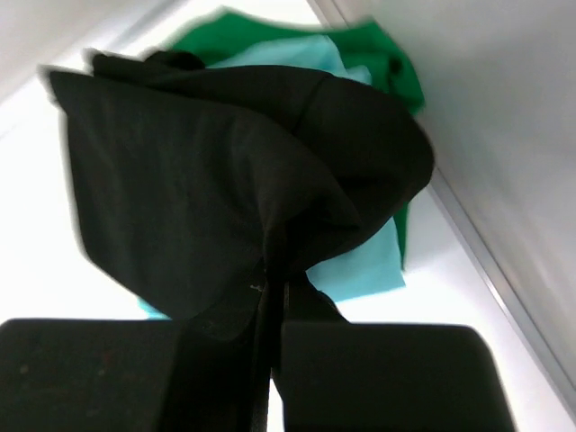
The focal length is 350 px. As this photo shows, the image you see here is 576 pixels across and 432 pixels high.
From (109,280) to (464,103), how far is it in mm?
345

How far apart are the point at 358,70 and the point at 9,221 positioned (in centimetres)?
35.2

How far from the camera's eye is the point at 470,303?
31.2cm

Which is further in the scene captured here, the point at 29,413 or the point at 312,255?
the point at 312,255

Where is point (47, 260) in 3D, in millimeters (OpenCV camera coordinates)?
(-242, 46, 340)

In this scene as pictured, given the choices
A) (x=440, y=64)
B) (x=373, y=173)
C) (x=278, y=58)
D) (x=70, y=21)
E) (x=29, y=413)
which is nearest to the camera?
(x=29, y=413)

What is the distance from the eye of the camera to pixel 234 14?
0.28m

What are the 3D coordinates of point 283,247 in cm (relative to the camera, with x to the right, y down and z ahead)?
(-0.4, 1.1, 11.9)

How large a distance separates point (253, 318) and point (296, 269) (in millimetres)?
43

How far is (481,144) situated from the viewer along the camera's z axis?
261 millimetres

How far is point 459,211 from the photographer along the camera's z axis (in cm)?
30.6

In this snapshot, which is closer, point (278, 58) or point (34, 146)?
point (278, 58)

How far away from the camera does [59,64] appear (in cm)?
31.8

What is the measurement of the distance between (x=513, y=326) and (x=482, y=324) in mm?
27

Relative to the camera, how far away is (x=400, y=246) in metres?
0.30

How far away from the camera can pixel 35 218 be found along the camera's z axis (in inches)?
13.17

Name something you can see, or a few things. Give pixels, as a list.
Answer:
- black t-shirt (180, 180)

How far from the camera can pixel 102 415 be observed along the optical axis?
0.098 ft
